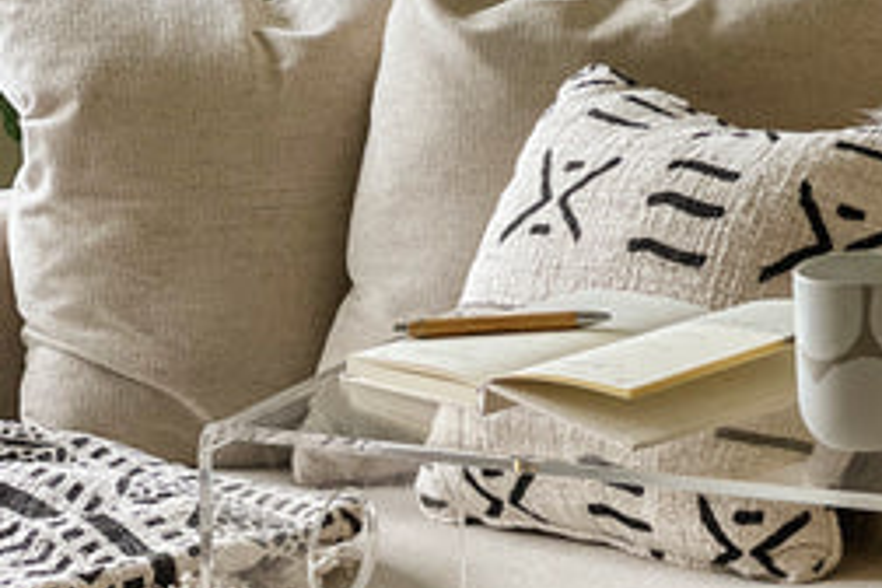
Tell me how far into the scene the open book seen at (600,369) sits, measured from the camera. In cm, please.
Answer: 202.5 centimeters
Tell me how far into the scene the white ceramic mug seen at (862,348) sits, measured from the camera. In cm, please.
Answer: 199.3 centimeters
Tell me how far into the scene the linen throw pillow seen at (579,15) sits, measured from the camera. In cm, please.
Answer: 252.9 centimeters
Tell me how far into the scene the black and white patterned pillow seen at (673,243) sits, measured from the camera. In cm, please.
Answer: 224.6 centimeters
